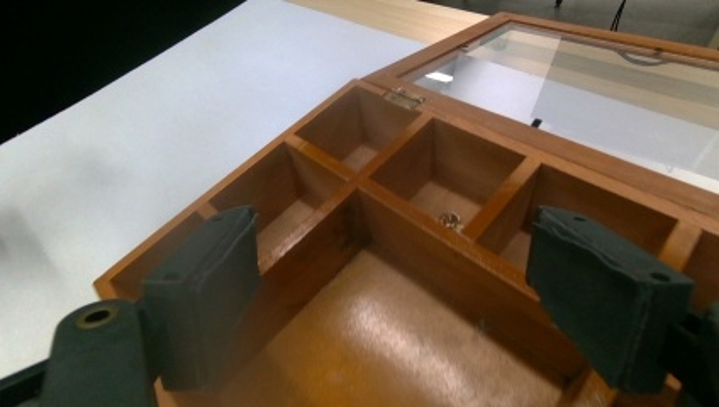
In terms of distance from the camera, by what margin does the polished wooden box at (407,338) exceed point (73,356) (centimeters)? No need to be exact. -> 13 centimetres
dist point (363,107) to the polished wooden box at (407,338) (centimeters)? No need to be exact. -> 15 centimetres
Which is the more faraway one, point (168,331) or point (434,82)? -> point (434,82)
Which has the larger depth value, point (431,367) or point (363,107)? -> point (363,107)
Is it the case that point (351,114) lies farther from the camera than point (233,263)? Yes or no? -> yes
